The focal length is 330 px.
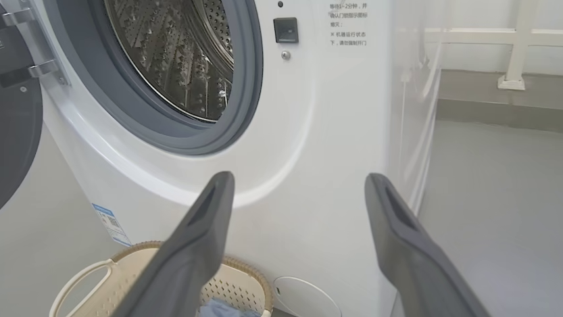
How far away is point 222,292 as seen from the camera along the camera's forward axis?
547 mm

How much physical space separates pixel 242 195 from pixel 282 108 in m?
0.153

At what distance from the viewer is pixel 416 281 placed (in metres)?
0.073

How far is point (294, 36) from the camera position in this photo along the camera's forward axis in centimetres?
29.3

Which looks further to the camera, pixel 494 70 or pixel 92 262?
pixel 494 70

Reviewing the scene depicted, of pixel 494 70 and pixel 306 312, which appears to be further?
pixel 494 70

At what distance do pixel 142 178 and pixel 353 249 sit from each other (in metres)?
0.352

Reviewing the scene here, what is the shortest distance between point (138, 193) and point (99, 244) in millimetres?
318

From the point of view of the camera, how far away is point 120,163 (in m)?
0.546

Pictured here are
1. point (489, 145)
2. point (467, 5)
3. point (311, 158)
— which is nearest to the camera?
point (311, 158)

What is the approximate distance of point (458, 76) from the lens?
1135 millimetres

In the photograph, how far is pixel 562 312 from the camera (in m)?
0.499

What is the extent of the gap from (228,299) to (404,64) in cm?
45.2

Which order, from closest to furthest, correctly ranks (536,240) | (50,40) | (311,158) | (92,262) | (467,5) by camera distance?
(311,158) < (50,40) < (536,240) < (92,262) < (467,5)

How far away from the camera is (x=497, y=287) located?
55.2cm

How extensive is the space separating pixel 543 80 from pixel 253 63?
111.4 centimetres

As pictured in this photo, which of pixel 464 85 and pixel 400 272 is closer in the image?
pixel 400 272

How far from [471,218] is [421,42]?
19.34 inches

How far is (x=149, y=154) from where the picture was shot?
1.690 ft

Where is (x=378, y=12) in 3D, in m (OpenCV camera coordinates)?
(0.069, -0.105, 0.235)

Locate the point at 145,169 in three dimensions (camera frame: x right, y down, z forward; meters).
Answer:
(-0.218, 0.017, 0.536)

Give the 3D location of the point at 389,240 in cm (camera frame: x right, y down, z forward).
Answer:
(2.7, 2.1, 8.4)

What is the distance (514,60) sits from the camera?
0.979 metres
